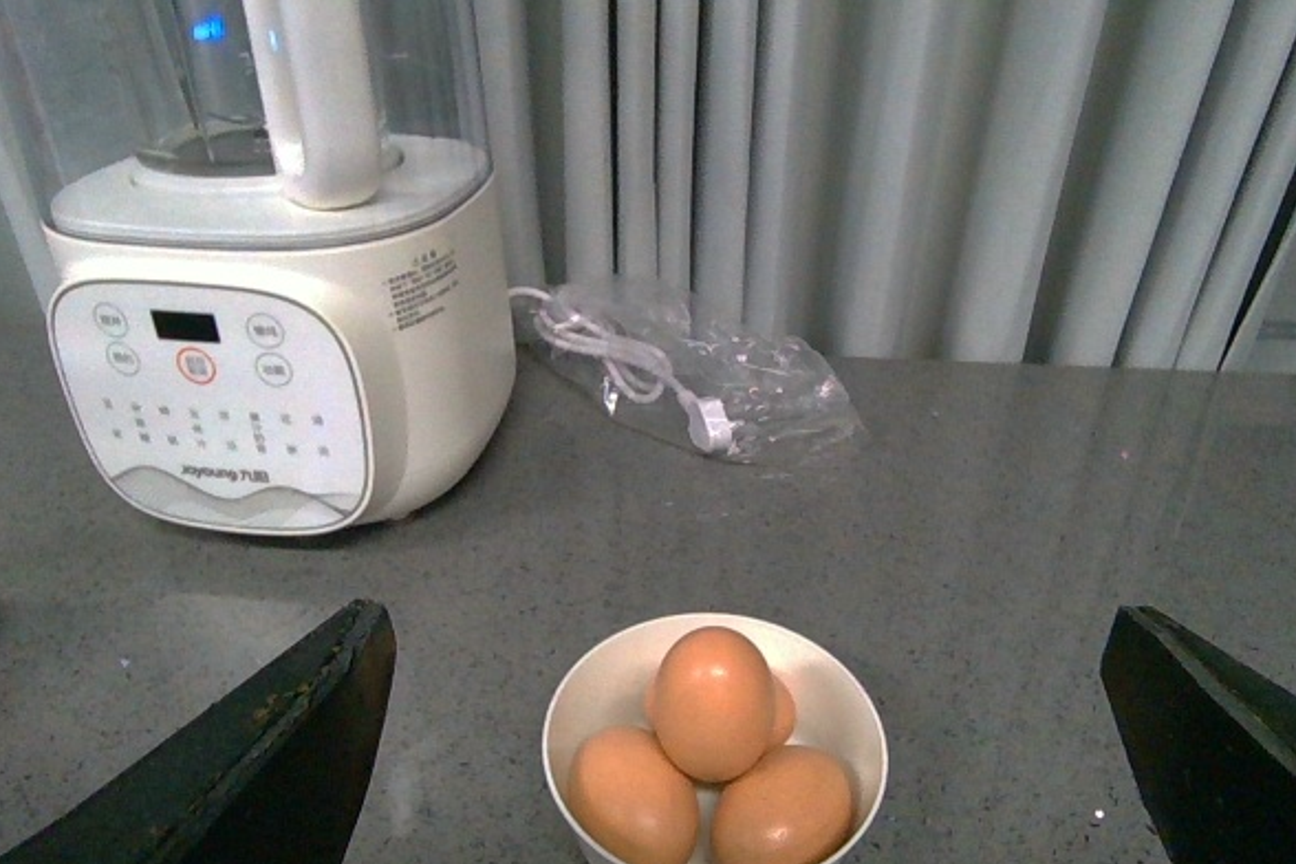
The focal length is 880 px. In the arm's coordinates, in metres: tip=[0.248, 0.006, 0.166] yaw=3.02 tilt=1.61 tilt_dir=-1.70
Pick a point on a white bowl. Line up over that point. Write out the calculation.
White bowl: pixel (600, 695)
Going straight down, the gripper lands: below the picture
Gap right in the picture: about -0.035 m
Gap up in the picture: about 0.172 m
Picture right, in the arm's axes = (cos(yaw), sin(yaw)) = (cos(3.02), sin(3.02)) = (-0.993, 0.121)
Picture up, in the arm's axes = (-sin(yaw), cos(yaw)) = (-0.121, -0.993)
Move = gap right * picture right + gap up * picture up = -0.035 * (-0.993, 0.121) + 0.172 * (-0.121, -0.993) = (0.014, -0.175) m
Target = tip + move = (0.248, 0.006) + (0.014, -0.175) = (0.262, -0.169) m
Distance to move = sqrt(0.014^2 + (-0.175)^2) = 0.176 m
Lined up to begin with (within 0.02 m)? 0.176 >= 0.02, so no
